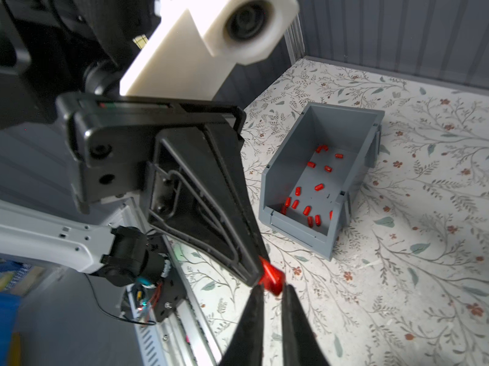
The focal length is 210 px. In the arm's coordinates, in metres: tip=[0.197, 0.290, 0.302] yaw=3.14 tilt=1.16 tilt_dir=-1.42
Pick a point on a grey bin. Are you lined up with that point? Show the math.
Grey bin: at (341, 127)
Where the gripper would land if lowered straight down: (276, 296)
Gap right in the image ≈ 0.077 m
Gap up in the image ≈ 0.334 m
Image right, in the arm's axes = (cos(yaw), sin(yaw)) = (cos(3.14), sin(3.14)) = (-1.000, 0.002)
Image up, in the arm's axes = (-sin(yaw), cos(yaw)) = (-0.002, -1.000)
Move = gap right × image right + gap up × image up = 0.077 × (-1.000, 0.002) + 0.334 × (-0.002, -1.000) = (-0.078, -0.334) m
New position = tip + move = (0.197, 0.290) + (-0.078, -0.334) = (0.119, -0.044) m
Distance to move = √((-0.078)² + (-0.334)²) = 0.343 m
Lined up (within 0.02 m)? 0.343 ≥ 0.02, so no
